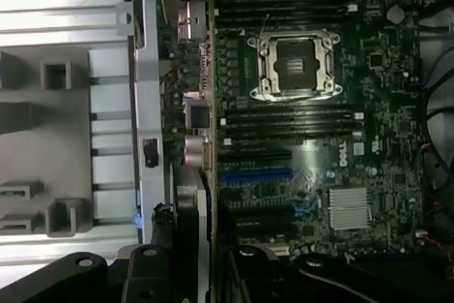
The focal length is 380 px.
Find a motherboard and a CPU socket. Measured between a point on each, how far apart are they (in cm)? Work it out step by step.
Motherboard: pixel (318, 136), depth ≈ 41.6 cm
CPU socket: pixel (295, 60), depth ≈ 41.2 cm
Difference across the image ≈ 8.6 cm
Depth difference = 41.6 - 41.2 = 0.4 cm
Total distance = √(difference across the image² + depth difference²) = √(8.6² + 0.4²) = 8.6 cm
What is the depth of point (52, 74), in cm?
39.3
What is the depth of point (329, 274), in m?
0.095
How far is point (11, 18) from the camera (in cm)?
42.6
